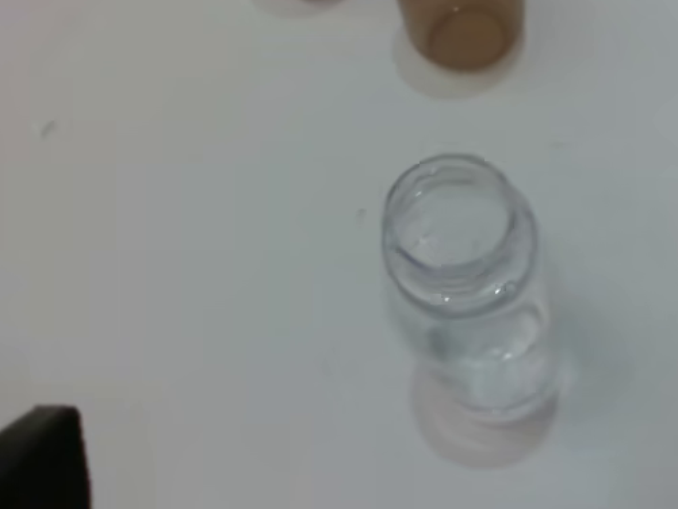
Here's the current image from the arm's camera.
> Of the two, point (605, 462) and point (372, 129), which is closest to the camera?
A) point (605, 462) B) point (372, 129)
A
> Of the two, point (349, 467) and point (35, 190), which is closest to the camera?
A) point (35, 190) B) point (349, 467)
B
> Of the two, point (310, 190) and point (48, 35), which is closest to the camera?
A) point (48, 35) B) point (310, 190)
B
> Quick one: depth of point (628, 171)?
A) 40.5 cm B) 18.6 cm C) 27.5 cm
A
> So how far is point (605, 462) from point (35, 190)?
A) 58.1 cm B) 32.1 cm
B
